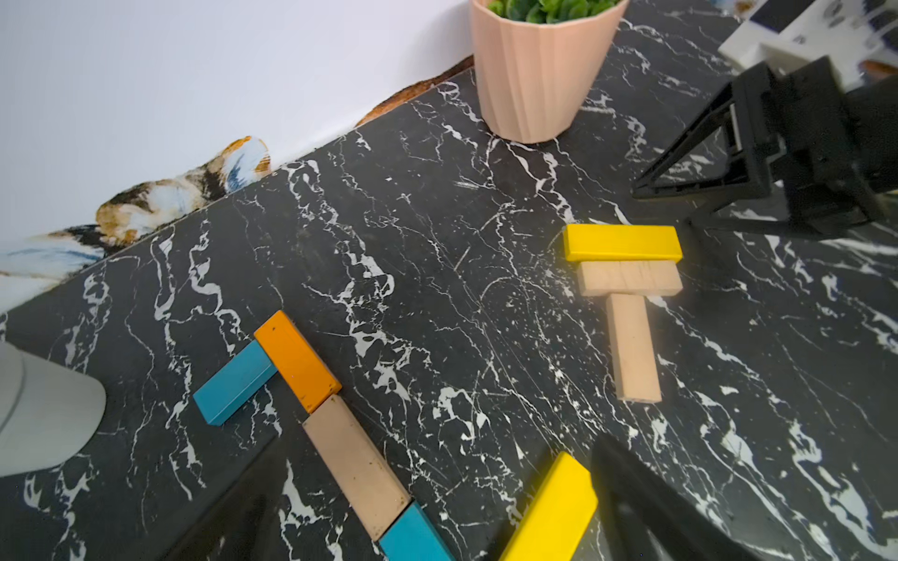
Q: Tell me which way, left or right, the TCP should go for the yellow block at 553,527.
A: Hmm, right.
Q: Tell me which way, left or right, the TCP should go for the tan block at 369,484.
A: Hmm, left.
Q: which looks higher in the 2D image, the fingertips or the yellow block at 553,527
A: The fingertips are higher in the 2D image.
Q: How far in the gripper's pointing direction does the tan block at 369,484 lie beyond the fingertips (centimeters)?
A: Roughly 6.7 centimeters ahead of the tips.
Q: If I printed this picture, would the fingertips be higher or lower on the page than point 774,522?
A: The fingertips are higher in the picture.
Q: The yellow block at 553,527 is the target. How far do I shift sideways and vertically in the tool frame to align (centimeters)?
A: Move the gripper 6.9 centimeters to the right and 12.8 centimeters down.
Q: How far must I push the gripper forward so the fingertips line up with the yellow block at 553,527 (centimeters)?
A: Estimated 4.3 centimeters.
